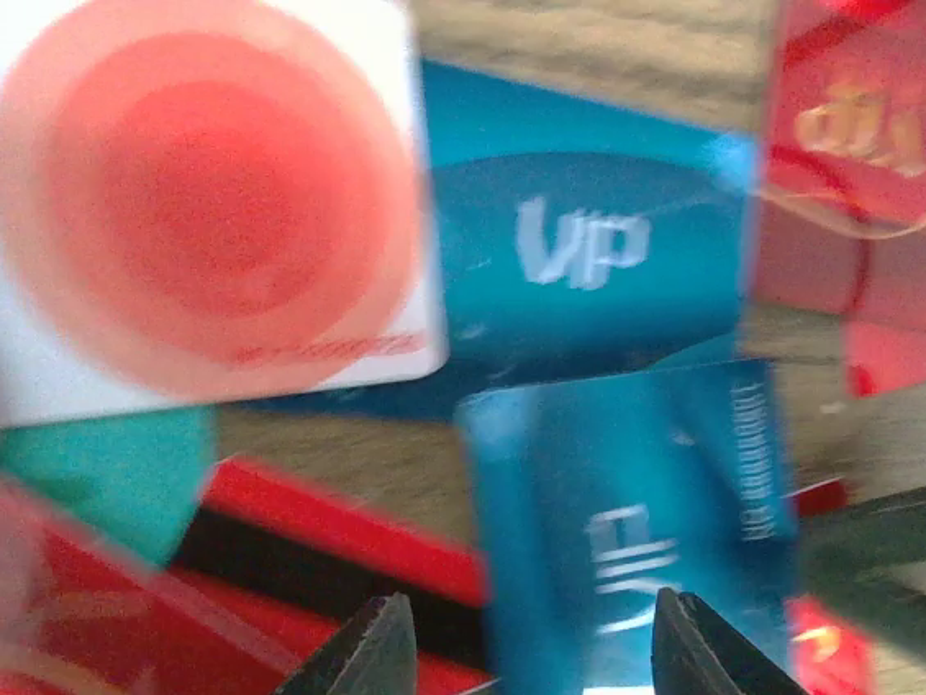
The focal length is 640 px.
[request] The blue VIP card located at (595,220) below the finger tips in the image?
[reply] no
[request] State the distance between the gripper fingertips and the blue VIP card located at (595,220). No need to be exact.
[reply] ~64 mm
